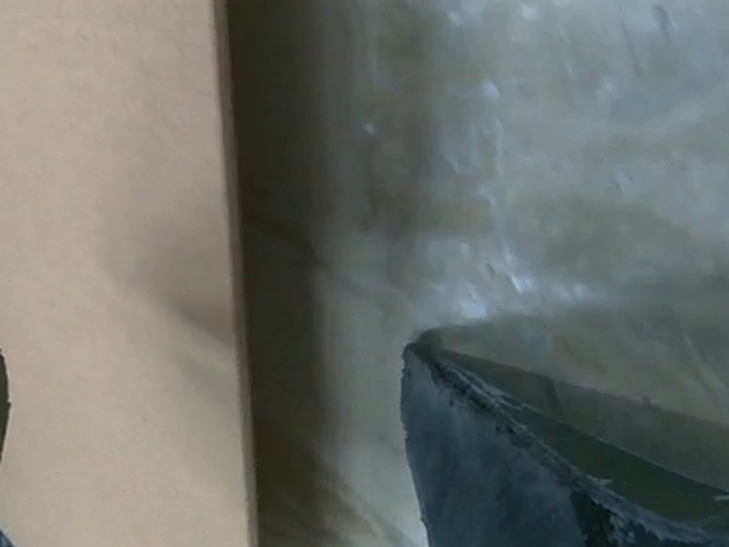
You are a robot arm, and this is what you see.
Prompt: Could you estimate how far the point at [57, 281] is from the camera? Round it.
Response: Around 8 inches.

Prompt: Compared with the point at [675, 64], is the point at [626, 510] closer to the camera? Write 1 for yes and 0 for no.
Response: 1

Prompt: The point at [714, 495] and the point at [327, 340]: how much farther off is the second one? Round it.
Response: Around 3 inches.

